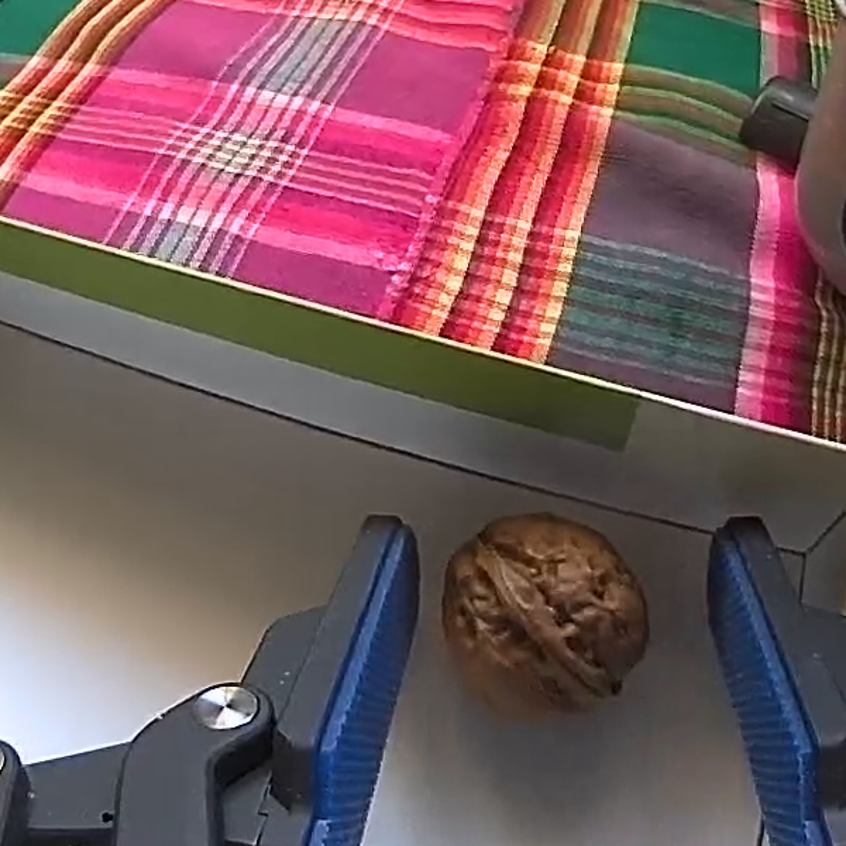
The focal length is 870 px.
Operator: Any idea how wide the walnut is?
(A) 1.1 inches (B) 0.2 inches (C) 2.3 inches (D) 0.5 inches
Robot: (A)
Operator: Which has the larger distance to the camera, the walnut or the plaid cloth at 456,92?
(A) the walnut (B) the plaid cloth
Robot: (B)
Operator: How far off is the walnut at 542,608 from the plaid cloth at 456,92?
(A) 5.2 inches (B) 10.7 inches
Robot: (A)
